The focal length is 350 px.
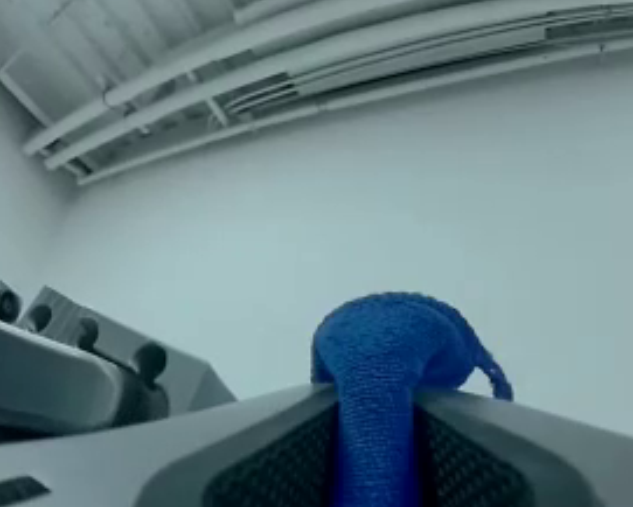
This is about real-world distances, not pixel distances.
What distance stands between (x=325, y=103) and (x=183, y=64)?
700 mm

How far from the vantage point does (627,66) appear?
3.560 ft

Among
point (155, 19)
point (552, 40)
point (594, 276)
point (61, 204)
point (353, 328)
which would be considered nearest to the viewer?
point (353, 328)

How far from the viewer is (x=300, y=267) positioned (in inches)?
51.31

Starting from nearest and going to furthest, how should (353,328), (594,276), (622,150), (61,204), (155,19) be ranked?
(353,328), (594,276), (622,150), (155,19), (61,204)

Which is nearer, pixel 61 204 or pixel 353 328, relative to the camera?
pixel 353 328

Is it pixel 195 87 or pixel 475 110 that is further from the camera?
pixel 195 87

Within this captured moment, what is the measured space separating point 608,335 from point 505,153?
749 mm

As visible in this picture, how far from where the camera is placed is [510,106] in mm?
1259

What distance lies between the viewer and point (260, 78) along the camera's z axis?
1.535 m

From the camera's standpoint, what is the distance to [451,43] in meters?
1.348

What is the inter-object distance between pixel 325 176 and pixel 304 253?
1.215 feet

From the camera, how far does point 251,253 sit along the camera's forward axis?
1.439 metres

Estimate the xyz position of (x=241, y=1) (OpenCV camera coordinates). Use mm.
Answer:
(-423, -1248, 1534)

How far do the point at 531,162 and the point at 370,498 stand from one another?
4.360 ft

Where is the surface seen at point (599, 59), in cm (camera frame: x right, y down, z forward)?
(130.2, -90.4, 116.7)

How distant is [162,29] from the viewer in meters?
1.690

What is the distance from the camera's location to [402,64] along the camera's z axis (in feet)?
4.884

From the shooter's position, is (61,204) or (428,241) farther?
(61,204)

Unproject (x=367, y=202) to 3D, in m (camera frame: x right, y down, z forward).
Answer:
(0.192, -0.195, 1.318)

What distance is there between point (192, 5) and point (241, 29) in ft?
1.566

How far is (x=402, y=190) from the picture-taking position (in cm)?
127.9

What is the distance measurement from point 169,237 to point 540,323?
5.305 ft
